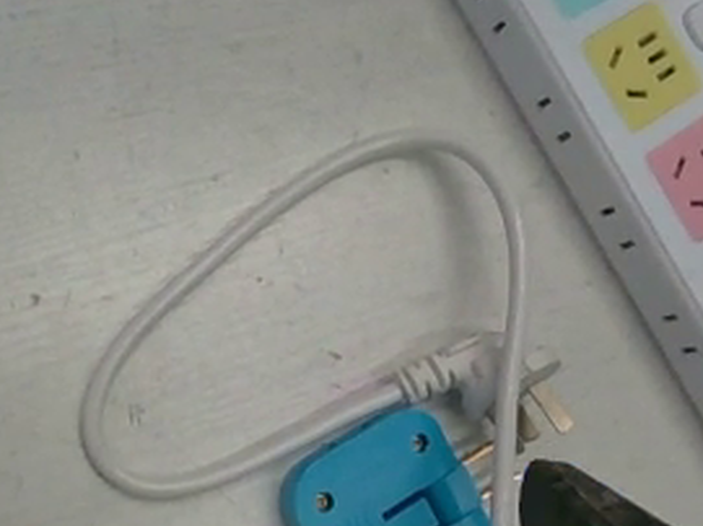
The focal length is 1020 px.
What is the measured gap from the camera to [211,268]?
1.033ft

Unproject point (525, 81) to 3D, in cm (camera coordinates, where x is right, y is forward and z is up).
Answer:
(5.7, 35.0, 5.9)

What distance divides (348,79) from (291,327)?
0.280ft

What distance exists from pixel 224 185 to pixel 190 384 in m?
0.064

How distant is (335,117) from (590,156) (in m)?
0.084

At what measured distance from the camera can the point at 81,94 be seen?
1.028 feet

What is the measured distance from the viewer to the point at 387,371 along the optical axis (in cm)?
33.2

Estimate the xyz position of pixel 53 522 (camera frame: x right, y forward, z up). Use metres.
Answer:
(-0.088, 0.288, -0.076)

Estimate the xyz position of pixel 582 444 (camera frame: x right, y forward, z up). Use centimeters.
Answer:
(7.9, 35.0, -6.2)

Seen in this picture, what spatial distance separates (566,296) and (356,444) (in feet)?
0.321

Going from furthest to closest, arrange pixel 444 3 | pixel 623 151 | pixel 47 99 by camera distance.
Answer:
pixel 444 3, pixel 623 151, pixel 47 99

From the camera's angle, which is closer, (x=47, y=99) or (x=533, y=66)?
(x=47, y=99)

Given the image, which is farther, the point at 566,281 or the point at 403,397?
the point at 566,281

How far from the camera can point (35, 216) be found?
0.991 ft

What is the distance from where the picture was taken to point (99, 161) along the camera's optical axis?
31.2cm

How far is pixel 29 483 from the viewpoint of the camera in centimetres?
28.8

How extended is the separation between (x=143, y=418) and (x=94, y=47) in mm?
115

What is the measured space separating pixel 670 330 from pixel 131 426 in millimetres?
184

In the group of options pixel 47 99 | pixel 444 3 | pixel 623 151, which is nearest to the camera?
pixel 47 99

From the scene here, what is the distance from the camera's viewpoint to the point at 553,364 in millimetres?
319

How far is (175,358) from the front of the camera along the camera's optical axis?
30.9 centimetres

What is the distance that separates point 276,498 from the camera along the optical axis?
0.312 meters

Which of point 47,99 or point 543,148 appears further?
point 543,148
